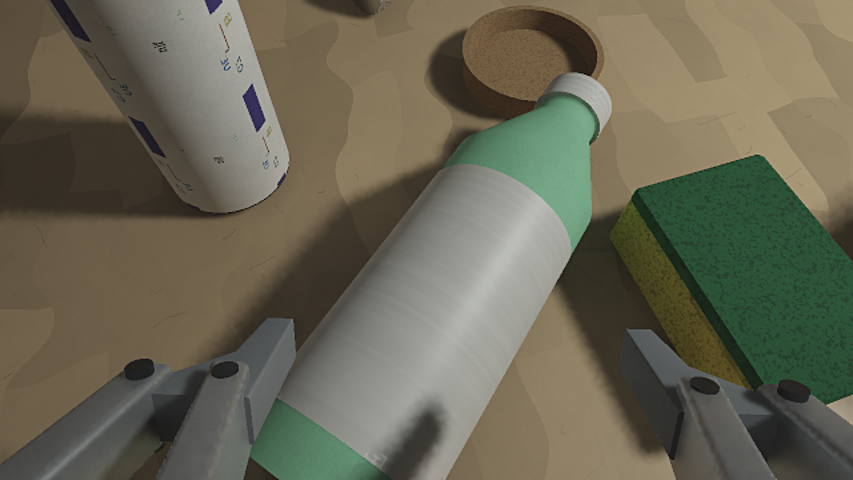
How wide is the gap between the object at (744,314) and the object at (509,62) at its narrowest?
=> 67mm
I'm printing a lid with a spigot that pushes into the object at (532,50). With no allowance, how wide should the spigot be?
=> 65mm
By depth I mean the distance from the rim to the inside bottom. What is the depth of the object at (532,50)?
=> 12mm
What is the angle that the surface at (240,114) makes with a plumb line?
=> 0°
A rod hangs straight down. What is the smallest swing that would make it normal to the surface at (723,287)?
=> 0°
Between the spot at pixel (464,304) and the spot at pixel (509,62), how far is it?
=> 175mm
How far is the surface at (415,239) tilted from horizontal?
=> 28°
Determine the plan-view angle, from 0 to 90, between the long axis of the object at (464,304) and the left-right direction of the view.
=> 58°
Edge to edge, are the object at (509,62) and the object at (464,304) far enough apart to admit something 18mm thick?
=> no
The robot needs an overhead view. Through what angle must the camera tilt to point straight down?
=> 31°
